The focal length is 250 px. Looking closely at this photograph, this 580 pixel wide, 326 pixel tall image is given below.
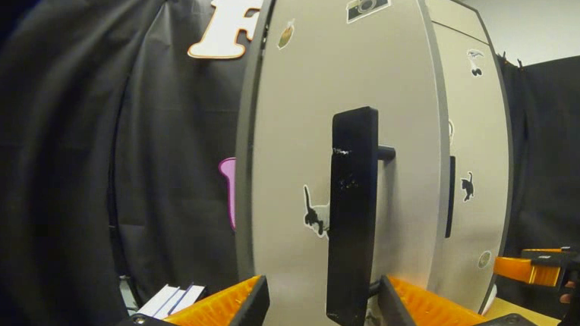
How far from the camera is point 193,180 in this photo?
0.620m

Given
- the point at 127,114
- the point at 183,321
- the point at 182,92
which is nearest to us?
the point at 183,321

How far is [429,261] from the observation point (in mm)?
103

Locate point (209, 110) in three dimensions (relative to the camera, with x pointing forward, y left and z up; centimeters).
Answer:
(62.9, 22.3, 16.4)

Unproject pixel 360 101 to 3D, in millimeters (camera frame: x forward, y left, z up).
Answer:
(157, -48, 48)

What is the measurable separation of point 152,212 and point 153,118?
287 mm

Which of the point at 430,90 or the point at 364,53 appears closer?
the point at 430,90

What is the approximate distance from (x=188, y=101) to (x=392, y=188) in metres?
0.636

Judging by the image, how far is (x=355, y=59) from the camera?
16.4 cm

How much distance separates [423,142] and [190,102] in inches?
25.24

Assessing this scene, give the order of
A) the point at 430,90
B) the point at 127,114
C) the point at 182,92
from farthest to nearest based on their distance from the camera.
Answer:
the point at 182,92, the point at 127,114, the point at 430,90

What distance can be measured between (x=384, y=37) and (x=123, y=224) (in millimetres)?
693

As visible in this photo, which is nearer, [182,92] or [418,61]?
[418,61]

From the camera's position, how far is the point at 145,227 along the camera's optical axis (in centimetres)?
54.9

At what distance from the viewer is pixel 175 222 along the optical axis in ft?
1.976

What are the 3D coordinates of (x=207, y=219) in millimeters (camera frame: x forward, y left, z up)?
(624, 230, -171)

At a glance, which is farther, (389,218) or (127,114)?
(127,114)

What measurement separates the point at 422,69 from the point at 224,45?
0.675 m

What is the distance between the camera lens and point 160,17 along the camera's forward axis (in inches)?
23.29

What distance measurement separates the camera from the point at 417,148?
118 mm

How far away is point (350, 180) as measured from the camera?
0.411ft

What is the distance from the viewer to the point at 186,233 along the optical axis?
1.994ft

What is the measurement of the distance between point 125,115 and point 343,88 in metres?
0.612
